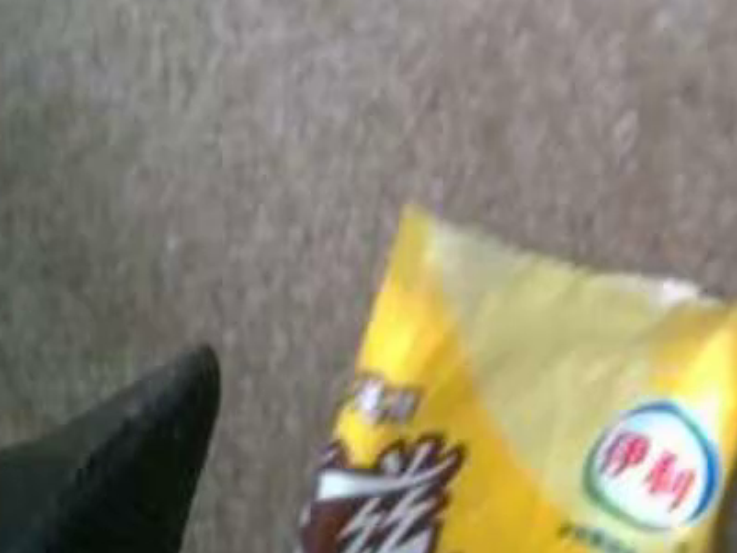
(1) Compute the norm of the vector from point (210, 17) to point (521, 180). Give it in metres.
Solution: 0.07m
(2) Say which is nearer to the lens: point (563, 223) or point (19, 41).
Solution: point (563, 223)
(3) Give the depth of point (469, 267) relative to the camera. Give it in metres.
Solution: 0.16m
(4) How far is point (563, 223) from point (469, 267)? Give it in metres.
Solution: 0.02m
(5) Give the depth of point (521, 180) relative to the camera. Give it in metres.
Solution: 0.16m
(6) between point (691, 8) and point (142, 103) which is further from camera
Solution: point (142, 103)
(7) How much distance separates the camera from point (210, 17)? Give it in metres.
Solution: 0.19m
